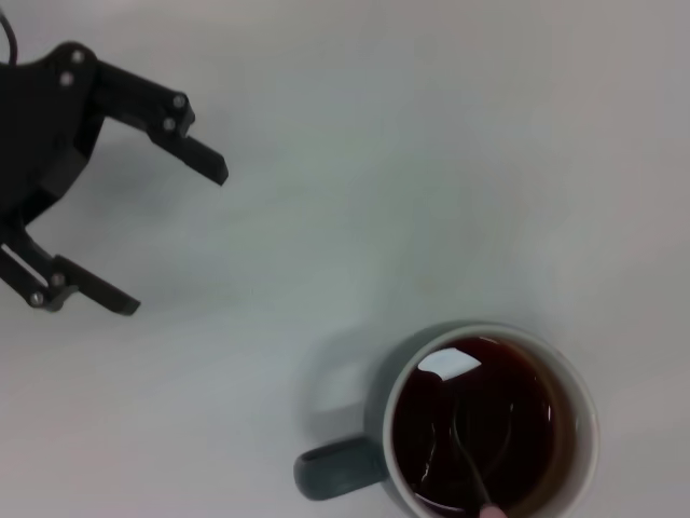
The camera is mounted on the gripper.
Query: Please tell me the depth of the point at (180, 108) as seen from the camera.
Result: 267 millimeters
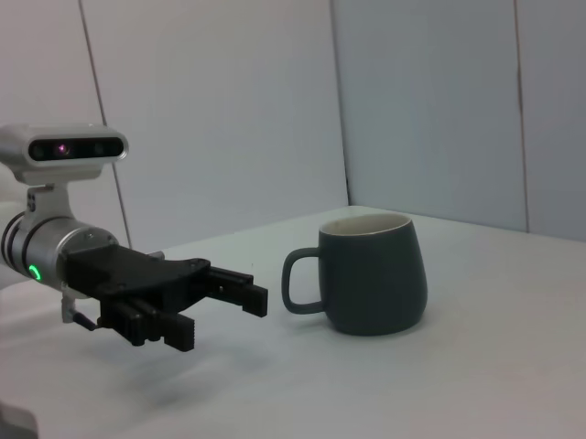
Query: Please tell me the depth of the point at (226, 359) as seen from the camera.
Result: 453 millimeters
